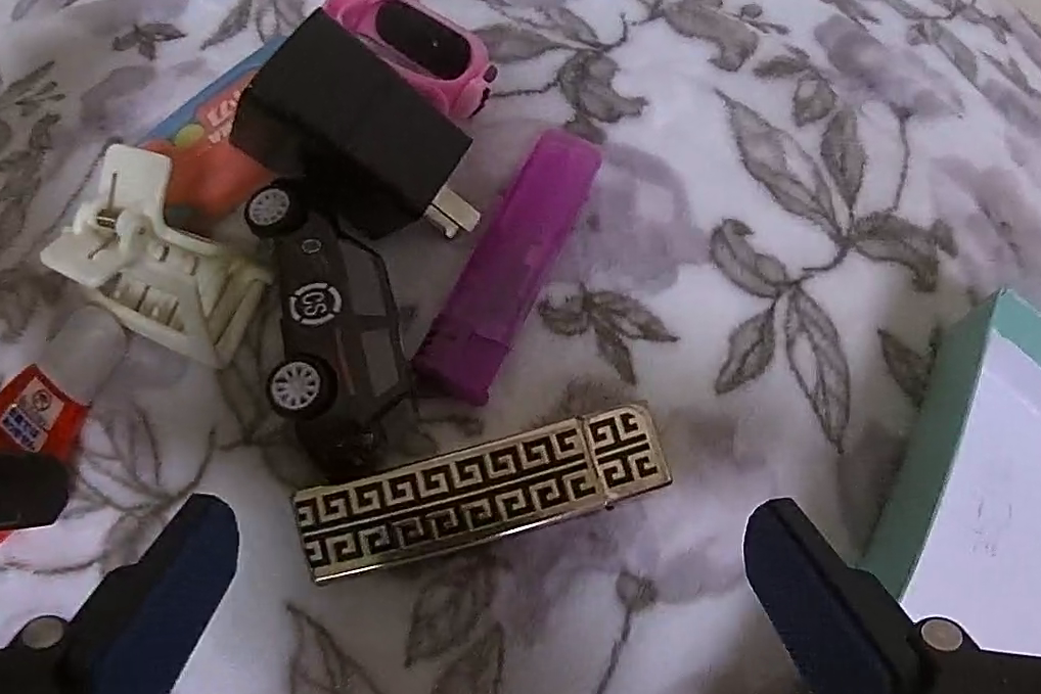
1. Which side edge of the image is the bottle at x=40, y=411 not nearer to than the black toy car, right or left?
right
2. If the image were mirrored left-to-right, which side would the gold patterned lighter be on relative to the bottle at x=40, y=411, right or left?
left
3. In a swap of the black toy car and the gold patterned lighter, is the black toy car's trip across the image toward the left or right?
right
